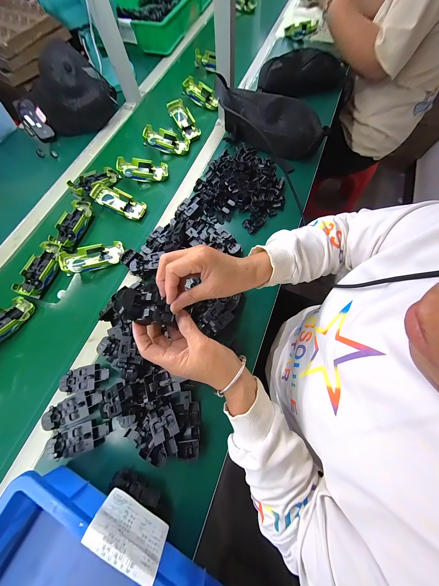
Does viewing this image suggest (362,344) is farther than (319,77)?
No

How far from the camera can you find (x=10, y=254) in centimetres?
48.1

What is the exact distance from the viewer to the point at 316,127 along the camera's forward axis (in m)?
0.466

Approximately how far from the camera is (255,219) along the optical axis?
465 mm

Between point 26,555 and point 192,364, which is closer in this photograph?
point 192,364

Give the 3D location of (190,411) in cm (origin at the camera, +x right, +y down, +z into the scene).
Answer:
(-5.2, 21.3, 33.8)

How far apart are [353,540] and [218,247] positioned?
1.390 ft

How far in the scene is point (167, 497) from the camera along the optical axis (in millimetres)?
303

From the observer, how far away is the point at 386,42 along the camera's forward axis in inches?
23.37

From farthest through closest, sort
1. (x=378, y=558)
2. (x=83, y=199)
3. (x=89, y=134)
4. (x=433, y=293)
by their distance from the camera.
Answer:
1. (x=89, y=134)
2. (x=83, y=199)
3. (x=378, y=558)
4. (x=433, y=293)

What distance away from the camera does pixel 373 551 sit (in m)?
0.143

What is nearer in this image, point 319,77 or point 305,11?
point 319,77

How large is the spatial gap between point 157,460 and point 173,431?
0.172 feet

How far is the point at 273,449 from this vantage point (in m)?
0.230

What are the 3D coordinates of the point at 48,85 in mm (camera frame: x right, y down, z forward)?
(-498, -603, 546)

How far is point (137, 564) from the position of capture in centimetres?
22.6

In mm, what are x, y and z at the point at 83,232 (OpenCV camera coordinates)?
(-347, -155, 479)

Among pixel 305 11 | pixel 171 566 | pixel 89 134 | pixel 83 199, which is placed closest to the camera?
pixel 171 566

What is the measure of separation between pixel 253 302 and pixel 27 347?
0.539 metres

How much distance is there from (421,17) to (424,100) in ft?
0.904

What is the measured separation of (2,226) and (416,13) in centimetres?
139.1

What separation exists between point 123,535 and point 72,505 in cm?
8.1

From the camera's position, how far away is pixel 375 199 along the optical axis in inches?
62.91
